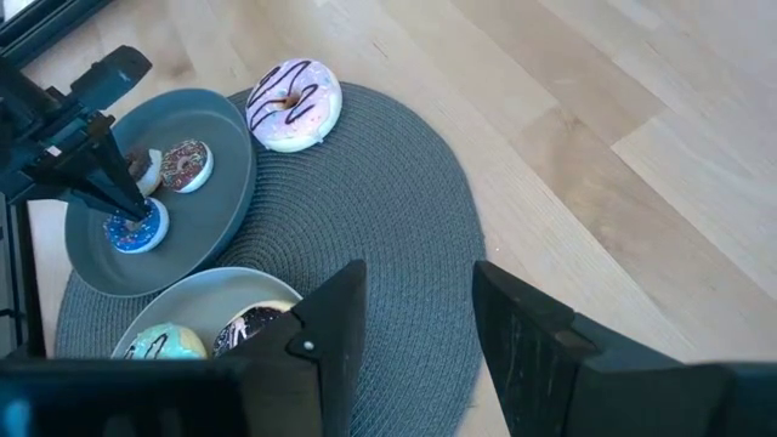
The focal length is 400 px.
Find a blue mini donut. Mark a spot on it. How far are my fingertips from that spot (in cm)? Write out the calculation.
Where the fingertips would meet: pixel (427, 286), depth ≈ 10.9 cm
Blue mini donut: pixel (136, 237), depth ≈ 33.0 cm
Forward = object depth - fingertip depth = 33.0 - 10.9 = 22.1 cm
Right of the fingertips ≈ -22.4 cm
Down from the fingertips ≈ -0.3 cm
Total distance = √(forward² + right² + down²) = √(22.1² + (-22.4)² + (-0.3)²) = 31.5 cm
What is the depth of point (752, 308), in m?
0.21
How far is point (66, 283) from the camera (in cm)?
36.4
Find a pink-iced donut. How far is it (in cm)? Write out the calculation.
Pixel: (295, 98)
Edge pixels: (260, 141), (330, 71)
Span in pixels = √((330 - 260)² + (141 - 71)²) = 99 px
Real span ≈ 8.1 cm
Depth = focal length · real span / span in pixels = 400 · 8.1 / 99 = 32.7 cm
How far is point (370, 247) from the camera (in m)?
0.28
